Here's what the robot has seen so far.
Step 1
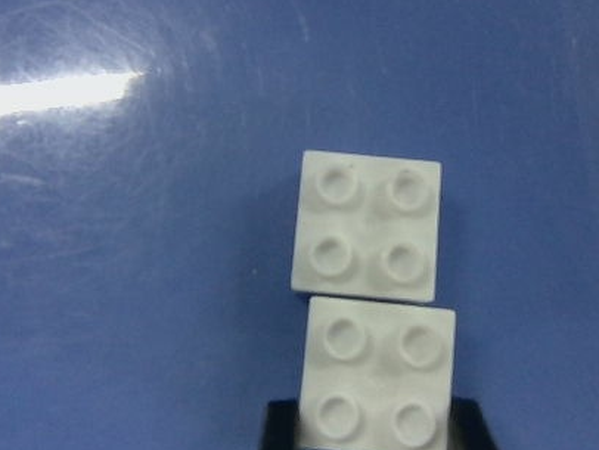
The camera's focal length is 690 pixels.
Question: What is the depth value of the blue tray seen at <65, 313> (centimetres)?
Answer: 17.2

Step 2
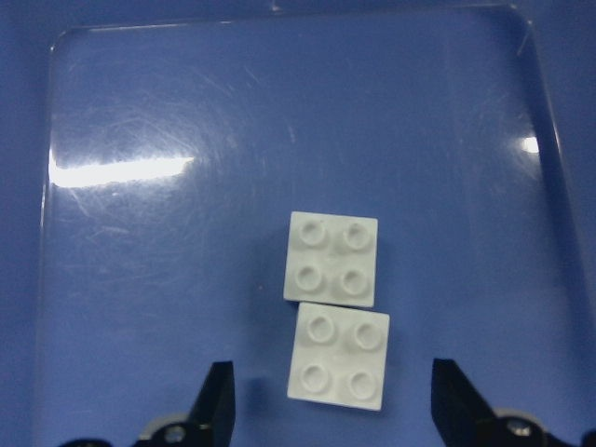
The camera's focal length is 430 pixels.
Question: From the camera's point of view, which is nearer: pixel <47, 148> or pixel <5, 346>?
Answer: pixel <5, 346>

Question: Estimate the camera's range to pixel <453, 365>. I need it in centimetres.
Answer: 14.5

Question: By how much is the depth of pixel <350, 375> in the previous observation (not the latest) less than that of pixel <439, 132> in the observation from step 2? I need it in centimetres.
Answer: 3.8

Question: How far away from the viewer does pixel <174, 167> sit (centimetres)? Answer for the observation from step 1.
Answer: 17.7

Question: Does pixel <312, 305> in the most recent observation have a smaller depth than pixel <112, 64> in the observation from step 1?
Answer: yep

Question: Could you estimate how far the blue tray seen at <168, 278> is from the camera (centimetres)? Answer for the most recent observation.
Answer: 17.3

